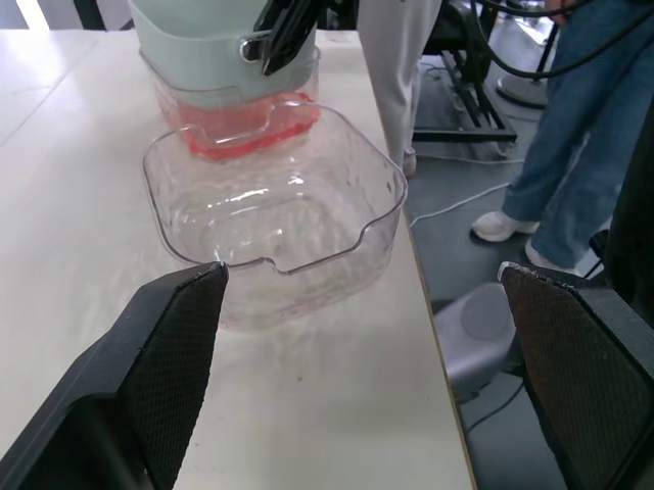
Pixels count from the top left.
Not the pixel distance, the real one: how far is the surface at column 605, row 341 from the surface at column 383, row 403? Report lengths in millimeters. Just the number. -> 181
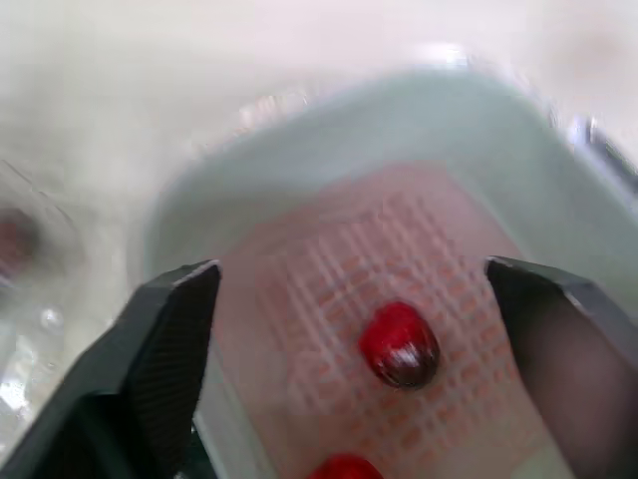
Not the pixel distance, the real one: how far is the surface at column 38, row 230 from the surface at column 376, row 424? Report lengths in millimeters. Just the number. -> 178
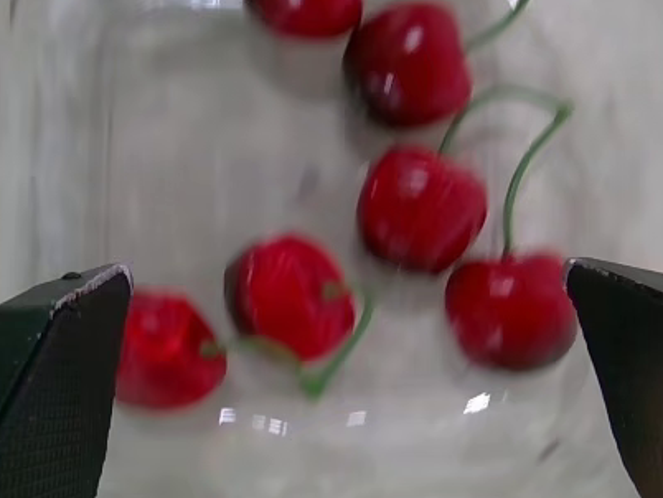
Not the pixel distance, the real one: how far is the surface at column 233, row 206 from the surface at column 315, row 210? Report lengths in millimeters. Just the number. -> 21
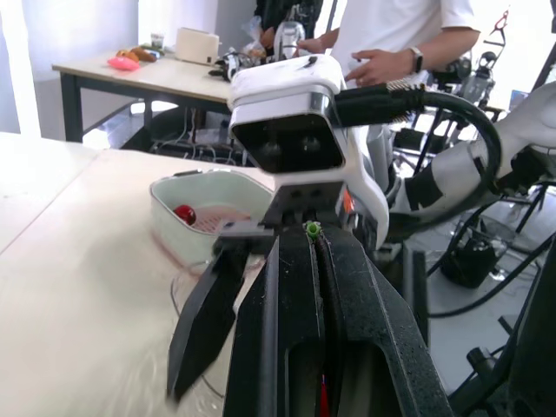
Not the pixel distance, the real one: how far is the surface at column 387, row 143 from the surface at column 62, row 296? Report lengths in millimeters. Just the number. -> 340
